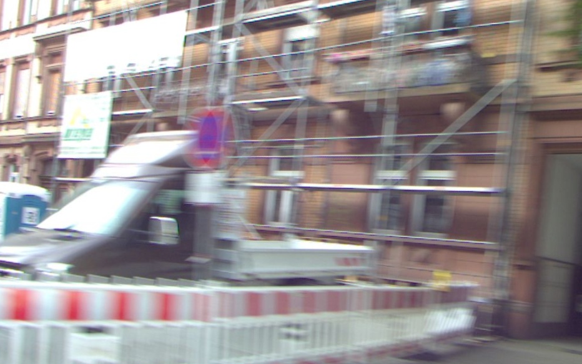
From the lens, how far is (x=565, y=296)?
13.5 m

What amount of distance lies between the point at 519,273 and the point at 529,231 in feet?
2.70

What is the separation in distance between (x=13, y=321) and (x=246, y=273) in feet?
13.9

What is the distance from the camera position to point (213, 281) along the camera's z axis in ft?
28.4

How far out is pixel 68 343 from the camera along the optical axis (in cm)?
826

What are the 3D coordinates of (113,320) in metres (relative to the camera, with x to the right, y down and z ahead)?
(-1.51, 1.14, 5.30)

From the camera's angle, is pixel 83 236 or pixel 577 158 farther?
pixel 577 158

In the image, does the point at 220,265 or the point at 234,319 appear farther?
the point at 220,265

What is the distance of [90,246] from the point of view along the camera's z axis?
7255 millimetres

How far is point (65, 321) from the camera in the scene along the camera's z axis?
5.08 m

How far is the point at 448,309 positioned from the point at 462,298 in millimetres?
691

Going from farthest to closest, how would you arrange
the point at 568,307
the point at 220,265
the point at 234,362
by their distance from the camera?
the point at 568,307 > the point at 220,265 > the point at 234,362

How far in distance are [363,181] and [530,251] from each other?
13.9 ft

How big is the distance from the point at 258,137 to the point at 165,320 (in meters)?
11.7

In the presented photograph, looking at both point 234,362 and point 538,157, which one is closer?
point 234,362

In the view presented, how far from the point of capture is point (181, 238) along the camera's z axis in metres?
8.03

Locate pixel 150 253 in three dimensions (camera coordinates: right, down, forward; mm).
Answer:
(-1722, 855, 7740)

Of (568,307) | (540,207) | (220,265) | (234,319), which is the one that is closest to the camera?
(234,319)

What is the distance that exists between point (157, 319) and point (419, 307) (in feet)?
14.6

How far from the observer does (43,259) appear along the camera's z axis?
6.99 meters

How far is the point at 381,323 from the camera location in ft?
25.4

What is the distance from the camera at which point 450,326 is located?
9.81m

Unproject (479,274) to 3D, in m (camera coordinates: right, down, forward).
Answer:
(3.84, 1.80, 12.20)
